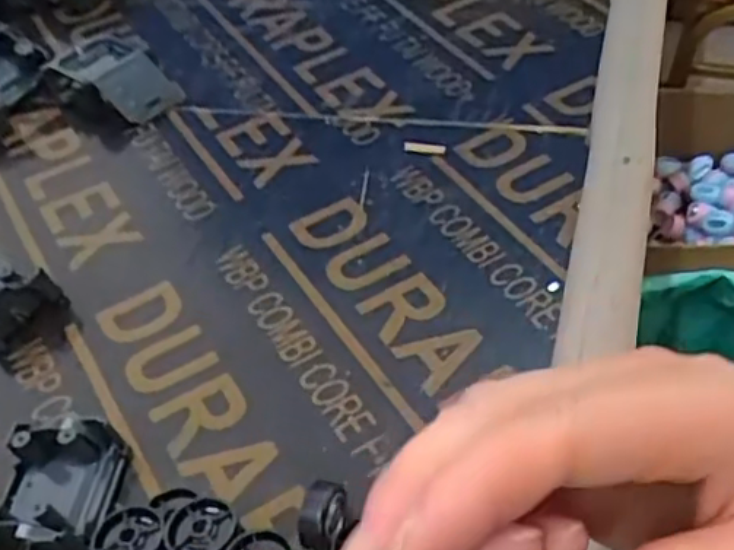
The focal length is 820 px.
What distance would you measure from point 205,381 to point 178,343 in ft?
0.093

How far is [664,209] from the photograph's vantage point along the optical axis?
3.823 feet

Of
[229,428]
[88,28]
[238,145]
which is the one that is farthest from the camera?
[88,28]

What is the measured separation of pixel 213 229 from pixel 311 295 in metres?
0.073

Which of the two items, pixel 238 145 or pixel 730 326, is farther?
pixel 730 326

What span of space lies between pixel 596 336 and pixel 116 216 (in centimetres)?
25.6

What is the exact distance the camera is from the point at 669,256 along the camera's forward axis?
0.892m

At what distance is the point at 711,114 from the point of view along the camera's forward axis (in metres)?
1.145

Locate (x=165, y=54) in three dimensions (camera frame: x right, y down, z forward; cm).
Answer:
(-11.8, -13.2, 56.5)

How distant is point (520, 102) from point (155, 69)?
21.1 cm

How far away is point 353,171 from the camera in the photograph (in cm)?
44.9

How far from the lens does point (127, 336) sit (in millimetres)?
393

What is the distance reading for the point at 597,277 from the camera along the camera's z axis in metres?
0.352

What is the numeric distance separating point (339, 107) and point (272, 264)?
4.95 inches

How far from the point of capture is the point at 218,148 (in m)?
0.488

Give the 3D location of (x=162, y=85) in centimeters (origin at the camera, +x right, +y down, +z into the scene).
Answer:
(-11.1, -10.4, 51.7)

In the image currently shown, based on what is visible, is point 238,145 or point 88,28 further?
point 88,28

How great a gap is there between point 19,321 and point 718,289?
1.860ft

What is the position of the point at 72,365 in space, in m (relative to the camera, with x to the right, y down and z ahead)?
(-0.126, 0.043, 0.387)

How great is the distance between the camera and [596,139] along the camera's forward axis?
0.434m

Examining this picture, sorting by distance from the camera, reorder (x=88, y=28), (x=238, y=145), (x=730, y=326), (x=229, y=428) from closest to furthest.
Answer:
(x=229, y=428) < (x=238, y=145) < (x=88, y=28) < (x=730, y=326)

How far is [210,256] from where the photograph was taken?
1.382ft

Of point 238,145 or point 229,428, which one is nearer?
point 229,428
